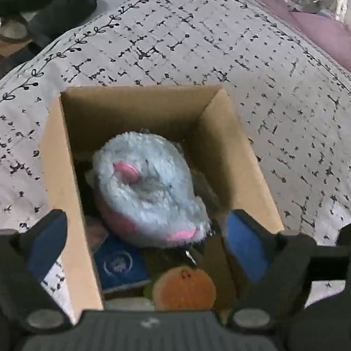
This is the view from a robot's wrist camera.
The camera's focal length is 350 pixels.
In reality, the grey plush toy at 148,190 is 81 millimeters wide.
